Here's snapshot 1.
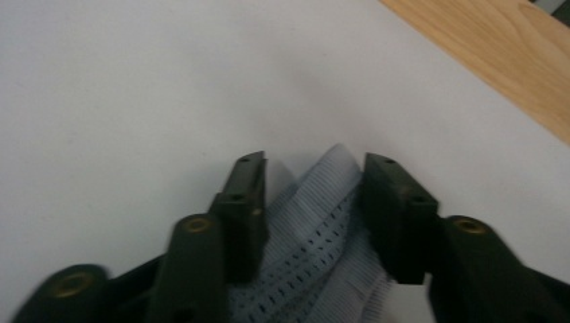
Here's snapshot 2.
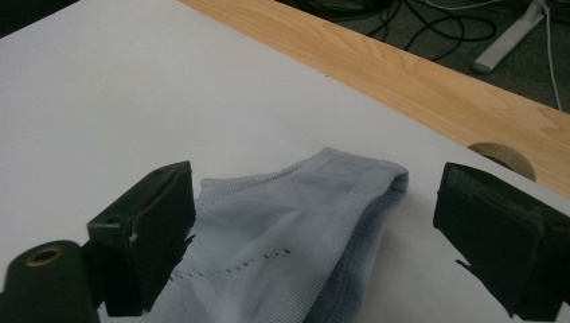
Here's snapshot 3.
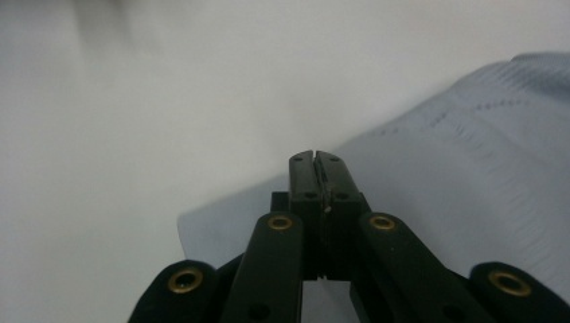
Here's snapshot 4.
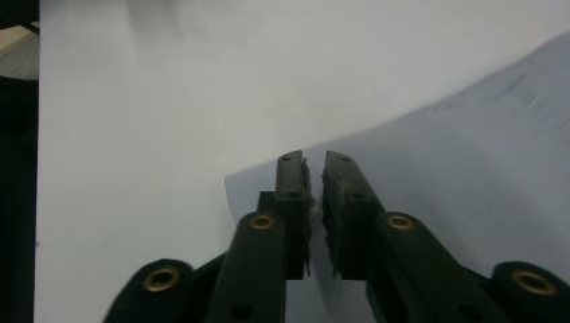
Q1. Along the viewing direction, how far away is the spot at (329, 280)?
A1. 0.138 m

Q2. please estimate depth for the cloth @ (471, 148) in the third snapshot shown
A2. 0.188 m

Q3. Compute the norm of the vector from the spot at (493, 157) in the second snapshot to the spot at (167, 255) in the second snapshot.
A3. 0.247 m

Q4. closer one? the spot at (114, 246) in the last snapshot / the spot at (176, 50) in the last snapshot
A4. The spot at (114, 246) in the last snapshot

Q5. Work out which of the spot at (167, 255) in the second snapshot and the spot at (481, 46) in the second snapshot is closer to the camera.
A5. The spot at (167, 255) in the second snapshot

